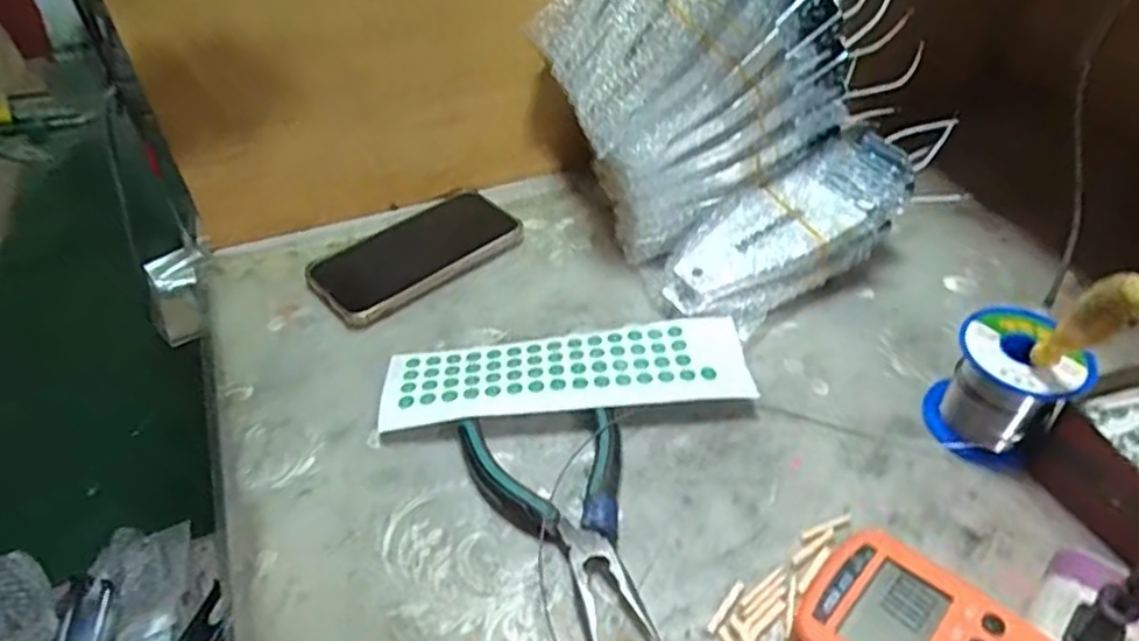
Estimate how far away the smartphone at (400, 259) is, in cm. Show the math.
Opposite edges: (325, 303), (510, 214)
Real size parallel to the image plane ≈ 15.2 cm
Size in pixels = sqrt((510 - 325)^2 + (303 - 214)^2) = 205 px
Focal length ≈ 710 px
Distance = focal length * real size / size in pixels = 710 * 15.2 / 205 = 52.6 cm
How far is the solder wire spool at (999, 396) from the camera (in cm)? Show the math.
Opposite edges: (1056, 321), (945, 447)
Real size parallel to the image plane ≈ 9.5 cm
Size in pixels = sqrt((1056 - 945)^2 + (447 - 321)^2) = 168 px
Distance = focal length * real size / size in pixels = 710 * 9.5 / 168 = 40.1 cm
